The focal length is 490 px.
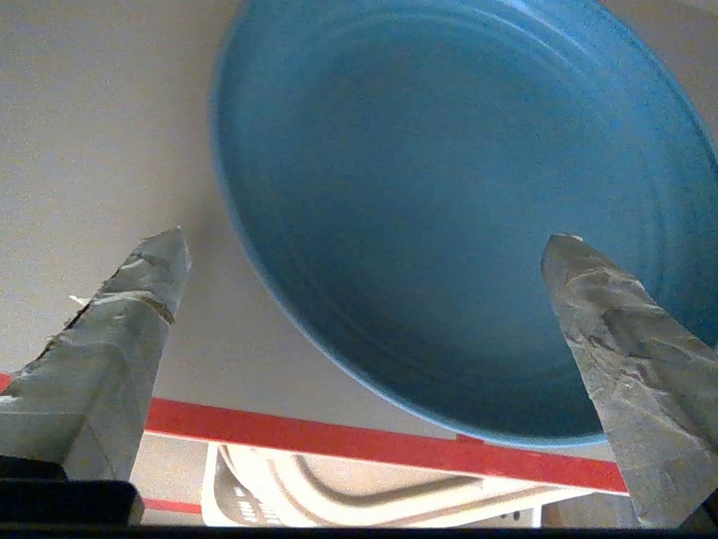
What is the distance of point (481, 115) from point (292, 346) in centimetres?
12.3

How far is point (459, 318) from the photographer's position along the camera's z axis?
0.165 m

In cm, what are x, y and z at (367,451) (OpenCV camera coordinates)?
(0.3, 5.5, 14.4)

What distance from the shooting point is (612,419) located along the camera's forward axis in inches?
3.70

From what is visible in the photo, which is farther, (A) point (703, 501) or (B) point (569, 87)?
(B) point (569, 87)

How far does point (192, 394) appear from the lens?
0.132m

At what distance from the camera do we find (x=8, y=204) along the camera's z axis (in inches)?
5.18

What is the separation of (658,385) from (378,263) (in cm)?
9.3

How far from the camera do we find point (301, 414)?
0.459 ft

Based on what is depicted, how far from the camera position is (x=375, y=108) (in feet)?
0.599

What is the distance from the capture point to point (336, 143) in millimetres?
172

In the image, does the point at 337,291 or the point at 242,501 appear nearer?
the point at 337,291

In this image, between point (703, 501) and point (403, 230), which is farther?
point (403, 230)

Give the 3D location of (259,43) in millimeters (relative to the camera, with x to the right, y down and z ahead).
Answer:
(-33, -76, 161)

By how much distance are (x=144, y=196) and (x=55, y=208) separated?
25mm

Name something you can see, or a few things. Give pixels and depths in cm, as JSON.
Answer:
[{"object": "dish", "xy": [476, 224], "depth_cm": 18.0}]

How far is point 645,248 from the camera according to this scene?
0.638 feet

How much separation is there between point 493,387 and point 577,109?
0.131m
